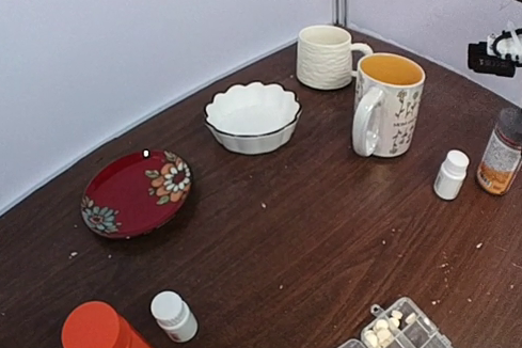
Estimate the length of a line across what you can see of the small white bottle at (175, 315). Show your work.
Actual size ≈ 3.3 cm
Opposite edges: (161, 328), (187, 305)
Size in the image = √((187 − 161)² + (328 − 305)²) = 35 px
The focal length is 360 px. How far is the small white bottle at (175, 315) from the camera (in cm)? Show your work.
Depth = focal length × actual size ÷ size in the image = 360 × 3.3 ÷ 35 = 33.9 cm
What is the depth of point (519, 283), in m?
0.302
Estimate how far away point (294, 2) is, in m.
0.672
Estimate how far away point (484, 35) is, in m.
0.502
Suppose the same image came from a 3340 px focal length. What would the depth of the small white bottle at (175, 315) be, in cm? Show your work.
Depth = focal length × actual size ÷ size in the image = 3340 × 3.3 ÷ 35 = 314.9 cm
